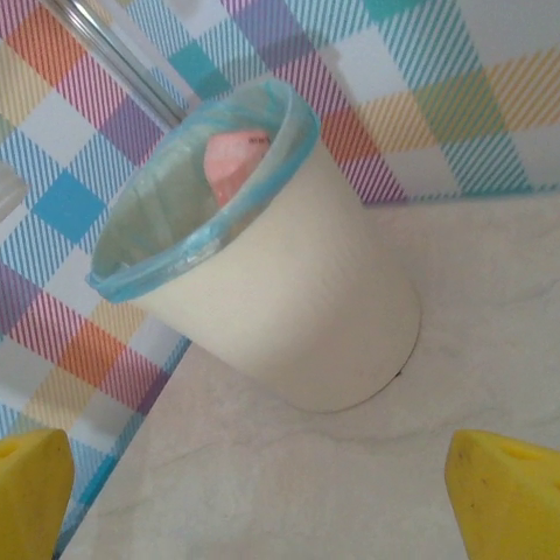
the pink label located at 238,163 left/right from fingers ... left: 15 millimetres
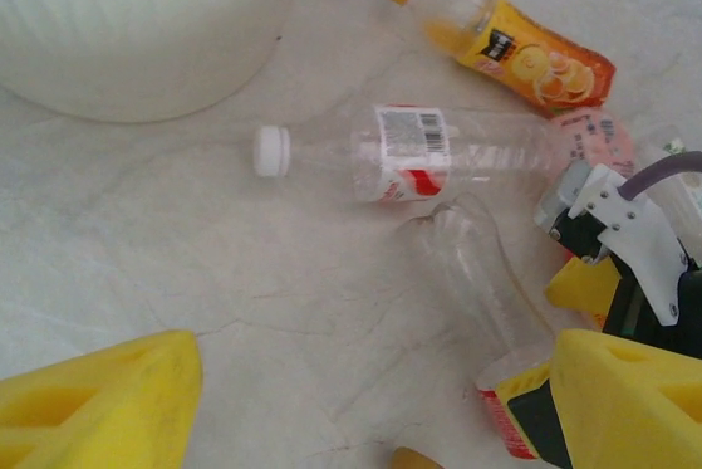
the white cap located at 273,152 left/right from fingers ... left: 60 millimetres
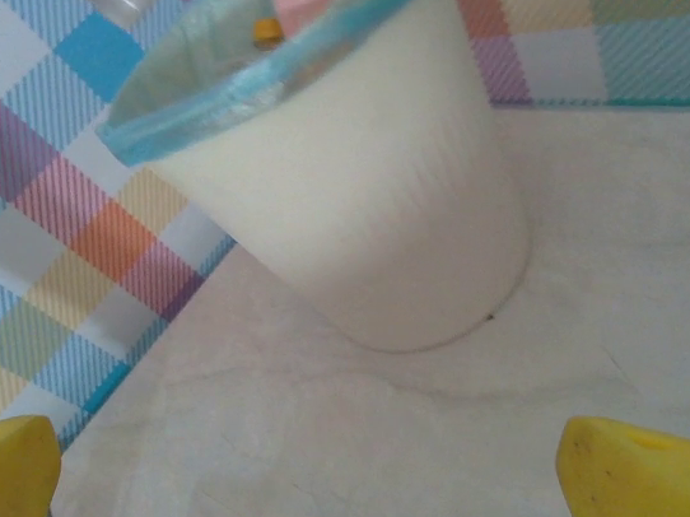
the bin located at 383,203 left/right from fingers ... right: 51 millimetres
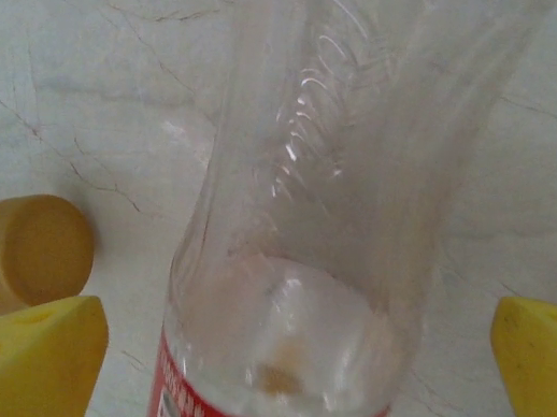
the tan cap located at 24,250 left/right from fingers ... left: 85 millimetres
